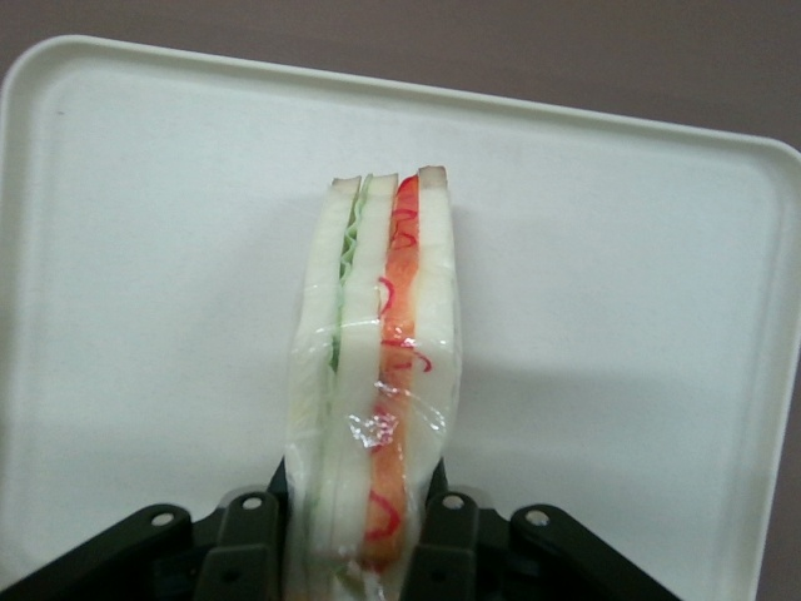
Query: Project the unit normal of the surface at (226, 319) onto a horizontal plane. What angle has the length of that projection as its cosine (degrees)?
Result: 90
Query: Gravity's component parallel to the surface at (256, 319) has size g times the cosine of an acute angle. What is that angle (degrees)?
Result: 90
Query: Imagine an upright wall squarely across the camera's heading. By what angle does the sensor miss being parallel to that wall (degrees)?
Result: 87
